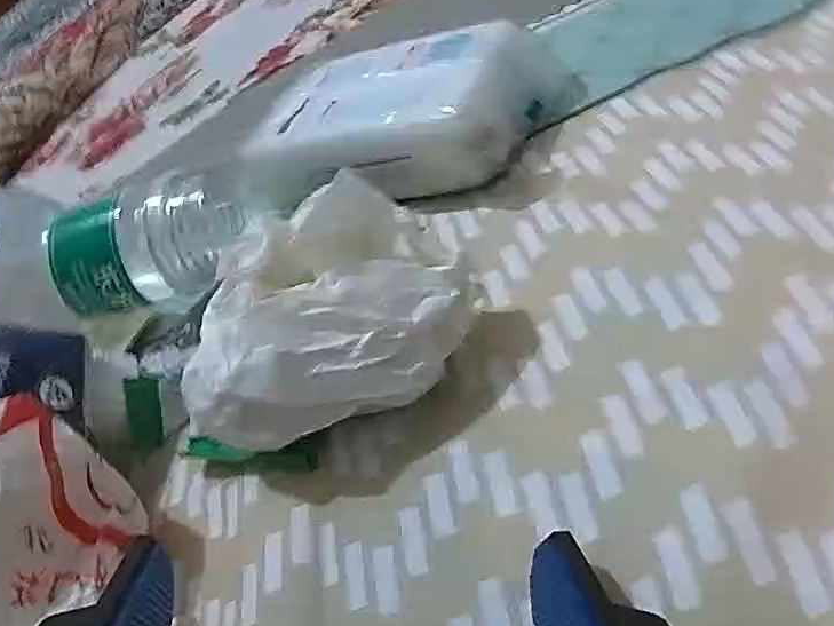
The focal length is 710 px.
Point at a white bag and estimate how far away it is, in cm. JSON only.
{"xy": [340, 311], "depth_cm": 14.5}
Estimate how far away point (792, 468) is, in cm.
10.8
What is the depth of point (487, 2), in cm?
30.8
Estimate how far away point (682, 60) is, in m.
0.198
